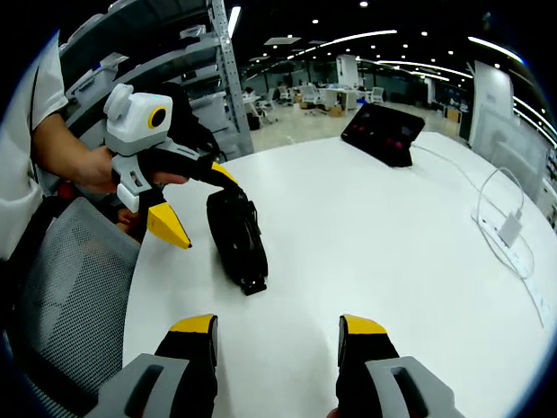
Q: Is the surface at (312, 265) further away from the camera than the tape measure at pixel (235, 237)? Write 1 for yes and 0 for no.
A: 1
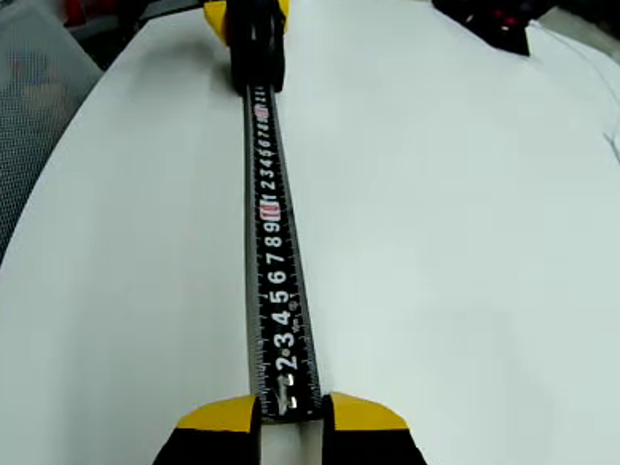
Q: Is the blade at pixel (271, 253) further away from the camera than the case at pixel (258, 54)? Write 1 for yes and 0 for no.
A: 0
